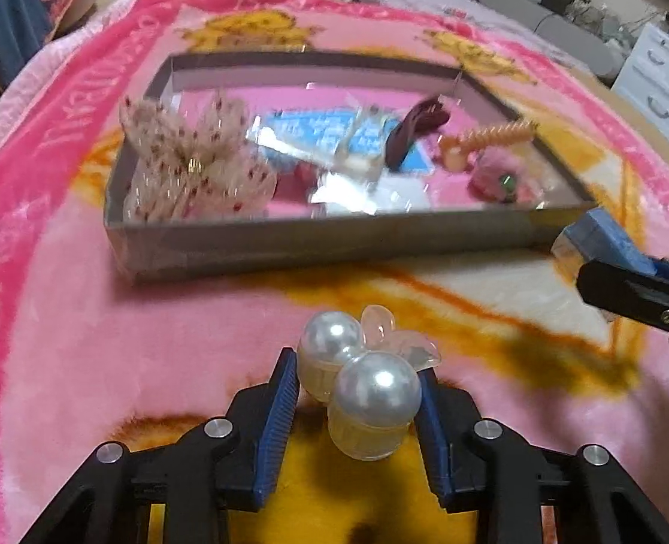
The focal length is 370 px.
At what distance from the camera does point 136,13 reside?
0.41m

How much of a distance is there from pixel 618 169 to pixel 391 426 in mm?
482

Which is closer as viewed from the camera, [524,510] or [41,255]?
[524,510]

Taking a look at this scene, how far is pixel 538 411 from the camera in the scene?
0.15m

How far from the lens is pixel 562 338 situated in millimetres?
178

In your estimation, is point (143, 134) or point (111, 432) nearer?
point (111, 432)

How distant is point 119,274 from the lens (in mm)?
166

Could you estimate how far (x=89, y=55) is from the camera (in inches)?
12.97

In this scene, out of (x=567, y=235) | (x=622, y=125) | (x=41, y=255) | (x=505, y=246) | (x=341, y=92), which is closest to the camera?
(x=567, y=235)

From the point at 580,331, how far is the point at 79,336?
0.27 metres

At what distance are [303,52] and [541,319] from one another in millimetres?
300

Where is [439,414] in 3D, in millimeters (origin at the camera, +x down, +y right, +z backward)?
(36, 26, -84)

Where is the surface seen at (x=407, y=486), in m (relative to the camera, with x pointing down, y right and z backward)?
(0.083, 0.027, -0.123)

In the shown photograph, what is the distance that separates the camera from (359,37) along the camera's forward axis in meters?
0.46

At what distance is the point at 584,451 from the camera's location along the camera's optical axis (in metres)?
0.06

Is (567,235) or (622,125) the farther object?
(622,125)

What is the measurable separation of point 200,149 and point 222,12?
0.47m

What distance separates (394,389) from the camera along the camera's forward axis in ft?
0.29

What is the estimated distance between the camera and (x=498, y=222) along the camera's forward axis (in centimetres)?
19.2

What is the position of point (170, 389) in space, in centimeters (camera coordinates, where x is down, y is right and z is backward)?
(4.8, -6.7, -13.4)

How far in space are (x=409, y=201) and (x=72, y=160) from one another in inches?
9.73

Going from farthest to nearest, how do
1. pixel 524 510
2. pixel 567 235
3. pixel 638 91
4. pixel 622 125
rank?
pixel 638 91, pixel 622 125, pixel 567 235, pixel 524 510

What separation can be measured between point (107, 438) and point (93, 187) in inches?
6.53
